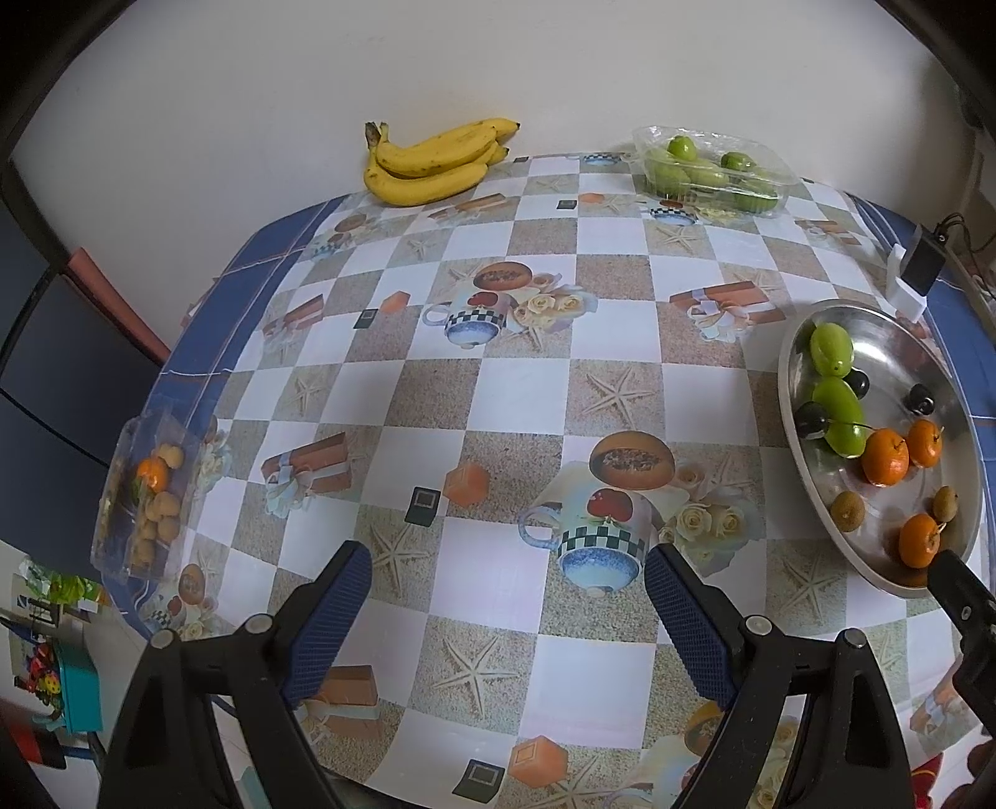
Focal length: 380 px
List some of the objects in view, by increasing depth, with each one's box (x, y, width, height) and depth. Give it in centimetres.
dark purple grape: [794, 401, 36, 39], 17.8 cm
clear plastic container: [633, 126, 168, 90], 26.5 cm
yellow banana bunch: [364, 123, 125, 84], 41.0 cm

